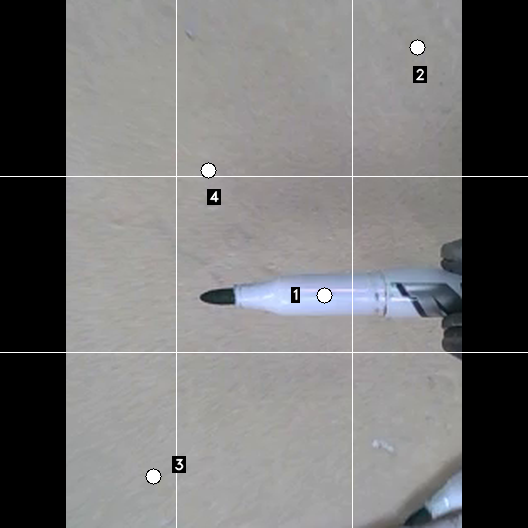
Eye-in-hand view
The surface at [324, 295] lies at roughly 5 inches from the camera.
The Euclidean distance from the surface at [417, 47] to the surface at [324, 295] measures 3 inches.
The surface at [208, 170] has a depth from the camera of 7 inches.
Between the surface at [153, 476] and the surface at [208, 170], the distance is 3 inches.
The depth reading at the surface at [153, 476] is 7 inches.
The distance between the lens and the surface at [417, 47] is 7 inches.
